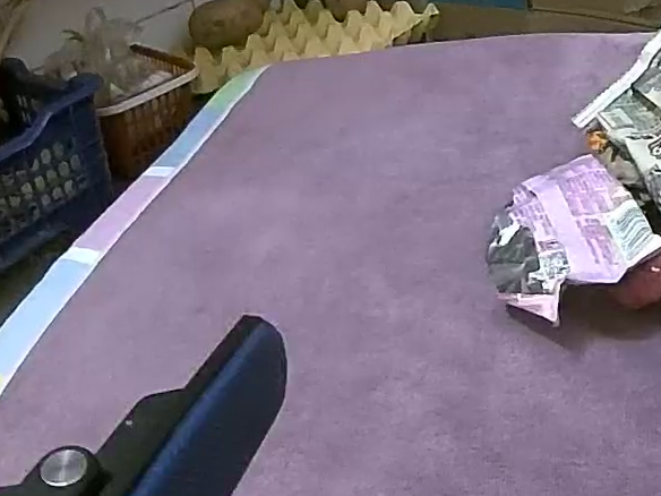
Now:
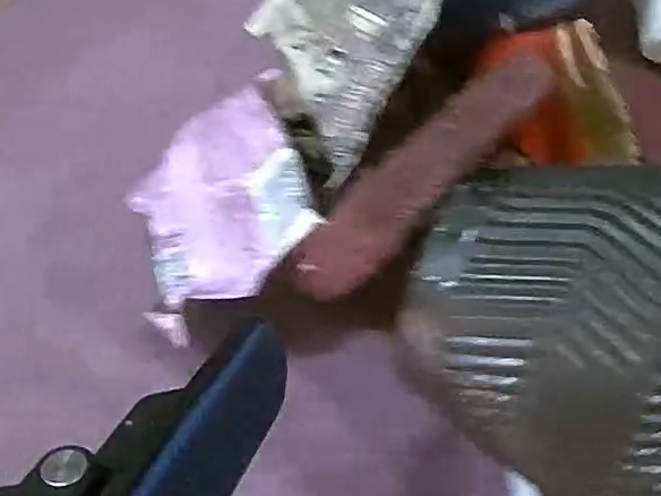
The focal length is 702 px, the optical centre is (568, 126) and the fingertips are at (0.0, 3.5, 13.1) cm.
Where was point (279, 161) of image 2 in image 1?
[626, 207]
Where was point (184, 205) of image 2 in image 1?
[557, 225]
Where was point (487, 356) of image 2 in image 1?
out of view
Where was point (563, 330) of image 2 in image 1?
out of view
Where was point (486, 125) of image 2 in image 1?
out of view
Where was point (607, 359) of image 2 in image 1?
out of view
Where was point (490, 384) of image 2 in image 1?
out of view
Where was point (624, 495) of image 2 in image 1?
out of view
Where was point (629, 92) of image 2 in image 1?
out of view
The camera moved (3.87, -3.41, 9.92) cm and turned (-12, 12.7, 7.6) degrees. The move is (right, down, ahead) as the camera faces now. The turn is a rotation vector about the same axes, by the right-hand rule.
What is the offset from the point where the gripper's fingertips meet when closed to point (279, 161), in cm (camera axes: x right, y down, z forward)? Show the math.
Match in image 1: (626, 207)
Lens distortion: too large to triangulate
Depth by eye: about 17.7 cm
Right of the camera: about -7.8 cm
Down from the camera: about 0.9 cm
From the fingertips = (right, down, depth) - fingertips = (-7.8, 0.9, 17.7) - (0.0, 3.5, 13.1) = (-7.8, -2.6, 4.6) cm
Would the fingertips close on that exact spot? no
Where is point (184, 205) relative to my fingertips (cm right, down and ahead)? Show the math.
Match in image 1: (557, 225)
Lens distortion: too large to triangulate
Depth by eye: about 16.5 cm
Right of the camera: about -10.2 cm
Down from the camera: about 2.1 cm
From the fingertips = (right, down, depth) - fingertips = (-10.2, 2.1, 16.5) - (0.0, 3.5, 13.1) = (-10.2, -1.4, 3.4) cm
Would the fingertips close on that exact spot? no
